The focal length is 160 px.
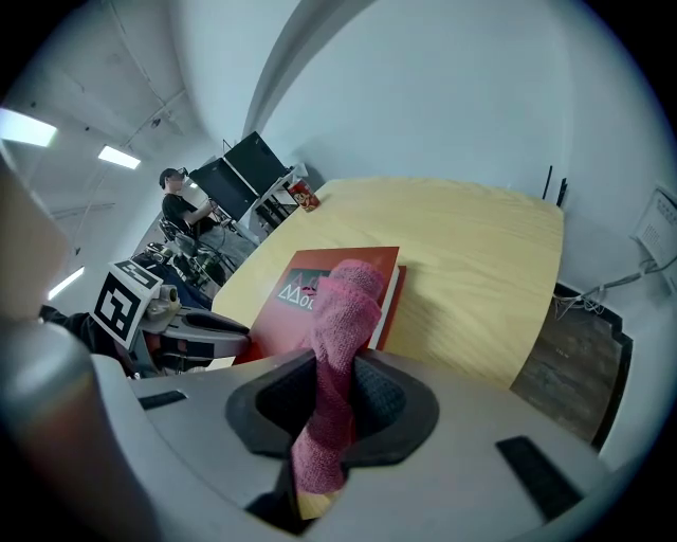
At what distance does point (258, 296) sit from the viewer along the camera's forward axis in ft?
1.03

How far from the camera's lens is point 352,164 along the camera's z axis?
44.32 inches

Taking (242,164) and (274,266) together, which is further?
(242,164)

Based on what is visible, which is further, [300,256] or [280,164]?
[280,164]

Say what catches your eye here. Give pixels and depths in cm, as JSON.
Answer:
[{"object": "book", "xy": [277, 319], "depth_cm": 18.7}, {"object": "cloth", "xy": [339, 340], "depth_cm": 8.9}]

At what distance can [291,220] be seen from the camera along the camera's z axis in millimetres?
481

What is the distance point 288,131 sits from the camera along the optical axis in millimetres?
1260

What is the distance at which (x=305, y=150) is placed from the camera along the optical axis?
4.444 feet

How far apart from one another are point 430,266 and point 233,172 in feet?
5.14

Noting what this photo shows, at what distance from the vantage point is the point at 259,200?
1246mm

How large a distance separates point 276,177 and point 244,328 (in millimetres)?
1476

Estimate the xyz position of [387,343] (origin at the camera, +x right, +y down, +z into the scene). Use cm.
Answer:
(4.7, 7.3, 13.7)

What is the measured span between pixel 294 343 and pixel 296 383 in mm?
86

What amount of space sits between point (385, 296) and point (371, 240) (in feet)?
0.39

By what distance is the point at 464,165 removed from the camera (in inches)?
22.12

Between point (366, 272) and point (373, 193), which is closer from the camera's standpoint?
point (366, 272)

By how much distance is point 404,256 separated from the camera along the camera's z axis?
0.606ft

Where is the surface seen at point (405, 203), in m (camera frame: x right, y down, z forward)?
(0.113, -0.102, 0.242)
